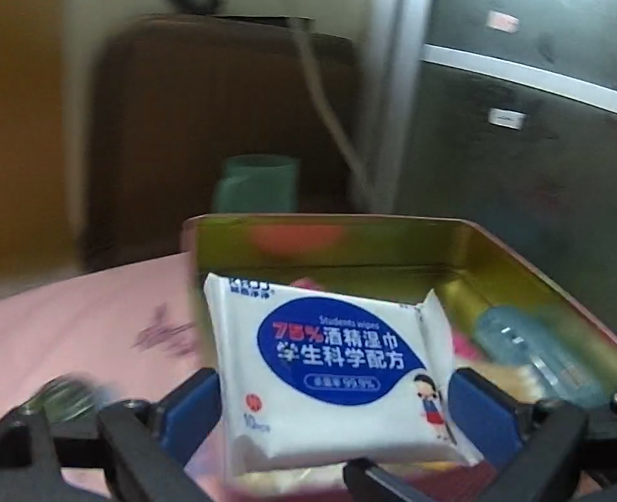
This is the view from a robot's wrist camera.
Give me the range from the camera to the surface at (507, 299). 45.2 centimetres
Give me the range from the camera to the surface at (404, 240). 51.4 centimetres
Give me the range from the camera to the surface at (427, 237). 51.6 centimetres
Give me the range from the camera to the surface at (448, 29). 55.2 centimetres
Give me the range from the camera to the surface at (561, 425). 8.2 centimetres
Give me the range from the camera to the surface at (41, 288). 41.7 centimetres
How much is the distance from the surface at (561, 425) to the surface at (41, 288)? 45.7 centimetres
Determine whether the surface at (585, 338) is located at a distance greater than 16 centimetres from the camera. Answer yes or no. Yes
